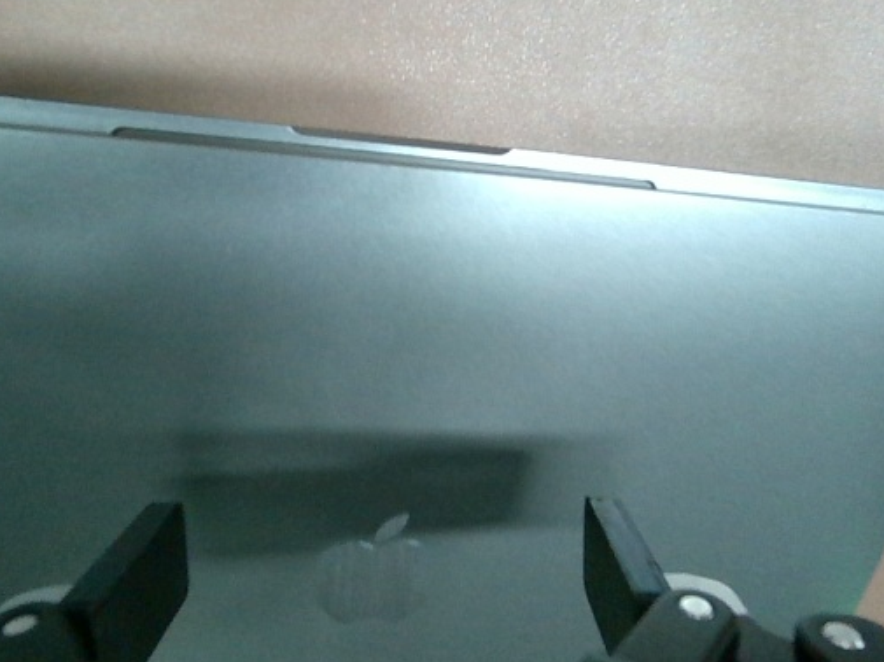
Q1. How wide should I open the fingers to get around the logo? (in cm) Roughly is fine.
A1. 3 cm

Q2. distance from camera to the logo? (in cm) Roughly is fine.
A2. 18 cm

